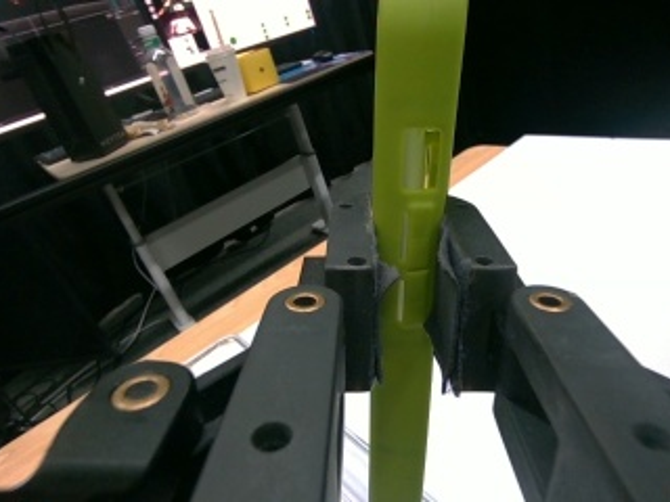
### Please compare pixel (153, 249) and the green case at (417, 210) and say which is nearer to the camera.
The green case at (417, 210).

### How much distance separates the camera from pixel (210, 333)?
1.6 ft.

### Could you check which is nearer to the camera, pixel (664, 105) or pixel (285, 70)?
Pixel (664, 105).

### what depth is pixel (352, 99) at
8.2 ft.

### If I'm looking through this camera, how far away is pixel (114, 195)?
4.8 ft.

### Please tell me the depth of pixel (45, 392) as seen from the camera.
5.5 ft.

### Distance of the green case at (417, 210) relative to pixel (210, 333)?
1.4 ft.

